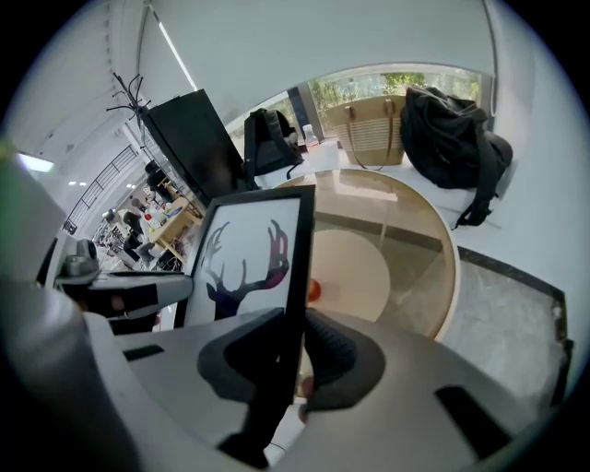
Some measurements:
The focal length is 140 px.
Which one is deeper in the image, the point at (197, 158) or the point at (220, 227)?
point at (197, 158)
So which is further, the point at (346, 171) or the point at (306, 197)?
point at (346, 171)
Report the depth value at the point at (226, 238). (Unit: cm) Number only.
14.5
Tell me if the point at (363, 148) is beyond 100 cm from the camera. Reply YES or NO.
NO
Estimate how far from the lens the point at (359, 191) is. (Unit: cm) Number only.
43.7
